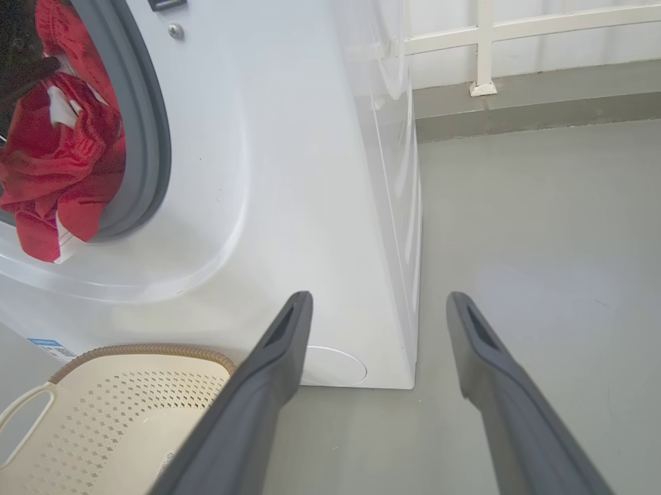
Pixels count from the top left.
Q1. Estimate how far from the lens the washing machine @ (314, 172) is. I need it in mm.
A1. approx. 215 mm

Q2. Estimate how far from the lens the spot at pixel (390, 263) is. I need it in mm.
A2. approx. 263 mm

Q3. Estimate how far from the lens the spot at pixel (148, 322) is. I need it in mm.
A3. approx. 401 mm

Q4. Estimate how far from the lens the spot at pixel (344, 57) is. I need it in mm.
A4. approx. 167 mm

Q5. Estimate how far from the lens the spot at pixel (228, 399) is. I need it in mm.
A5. approx. 68 mm

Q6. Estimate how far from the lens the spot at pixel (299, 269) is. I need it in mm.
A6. approx. 282 mm

